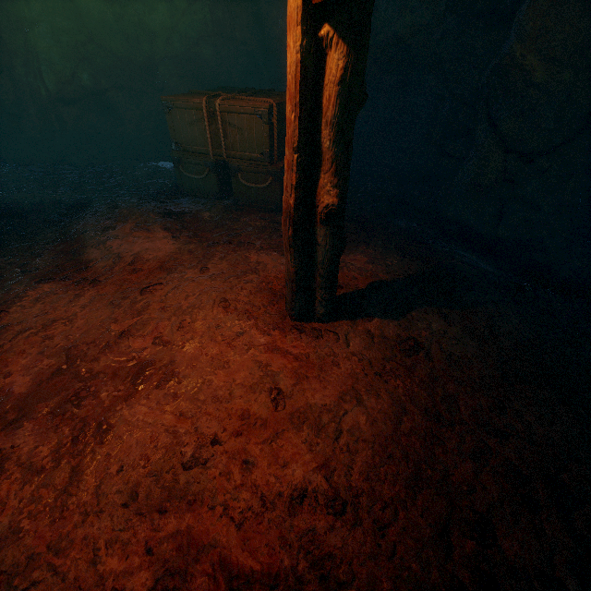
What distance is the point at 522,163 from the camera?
439cm

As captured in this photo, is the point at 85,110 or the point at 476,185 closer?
the point at 476,185

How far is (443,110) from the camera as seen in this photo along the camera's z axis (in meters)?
6.18

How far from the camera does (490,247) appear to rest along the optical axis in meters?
4.73

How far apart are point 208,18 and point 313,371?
9.28 meters

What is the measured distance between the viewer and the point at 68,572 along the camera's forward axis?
5.48ft

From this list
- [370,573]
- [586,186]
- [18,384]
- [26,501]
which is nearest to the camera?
[370,573]

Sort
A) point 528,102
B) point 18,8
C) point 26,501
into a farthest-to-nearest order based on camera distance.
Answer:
1. point 18,8
2. point 528,102
3. point 26,501

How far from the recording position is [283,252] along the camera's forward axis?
4.45 m

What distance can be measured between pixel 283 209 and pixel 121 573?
8.78 ft

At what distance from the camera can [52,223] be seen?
16.8 ft

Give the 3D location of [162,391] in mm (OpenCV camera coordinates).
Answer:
(-1146, 827, 2557)

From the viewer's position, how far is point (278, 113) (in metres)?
4.96

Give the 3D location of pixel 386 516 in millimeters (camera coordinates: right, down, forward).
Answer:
(587, 1428, 1908)

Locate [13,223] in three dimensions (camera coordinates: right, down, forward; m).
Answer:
(-4.77, -1.21, 4.99)

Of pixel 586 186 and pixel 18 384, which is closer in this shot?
pixel 18 384

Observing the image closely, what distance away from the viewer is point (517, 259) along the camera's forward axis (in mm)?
4398

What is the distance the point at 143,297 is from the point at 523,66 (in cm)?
588

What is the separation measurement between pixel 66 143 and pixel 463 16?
9.29 m

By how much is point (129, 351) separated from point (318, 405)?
189 cm

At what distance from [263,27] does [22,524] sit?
9.99 meters

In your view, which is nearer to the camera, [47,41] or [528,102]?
[528,102]

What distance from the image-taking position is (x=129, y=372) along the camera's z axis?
2.70 m
